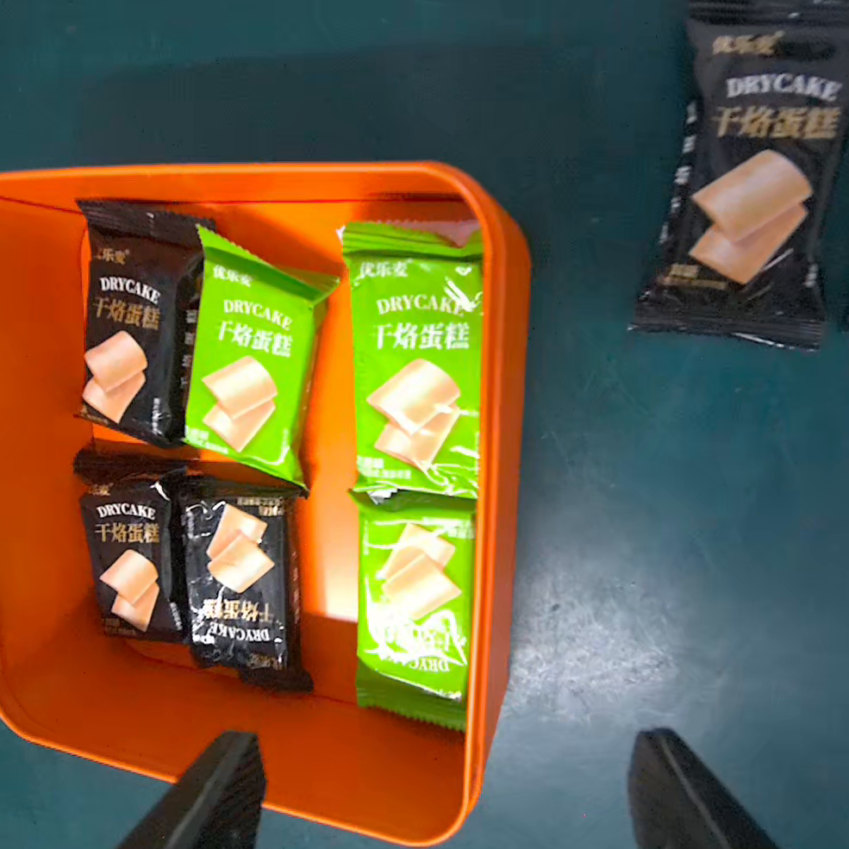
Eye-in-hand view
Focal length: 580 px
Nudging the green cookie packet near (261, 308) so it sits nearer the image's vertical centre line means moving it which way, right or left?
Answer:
right
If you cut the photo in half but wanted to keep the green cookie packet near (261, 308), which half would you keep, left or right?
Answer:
left
